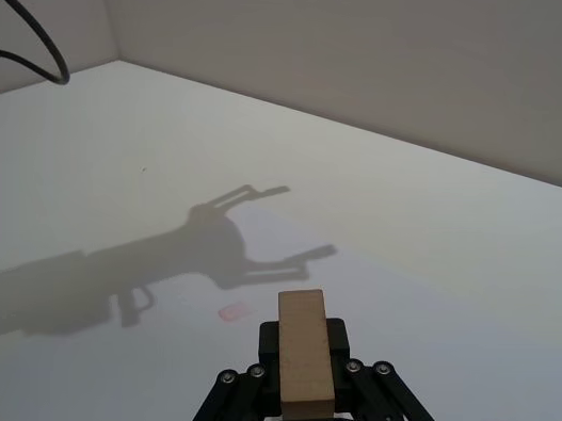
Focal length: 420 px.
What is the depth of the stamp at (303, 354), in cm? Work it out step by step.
Actual size ≈ 1.8 cm
Endpoints: (278, 356), (329, 353)
Size in the image = sqrt((329 - 278)^2 + (356 - 353)^2) = 51 px
Depth = focal length * actual size / size in the image = 420 * 1.8 / 51 = 14.8 cm
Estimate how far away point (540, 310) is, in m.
0.26
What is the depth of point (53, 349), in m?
0.24
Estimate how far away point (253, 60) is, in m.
0.52
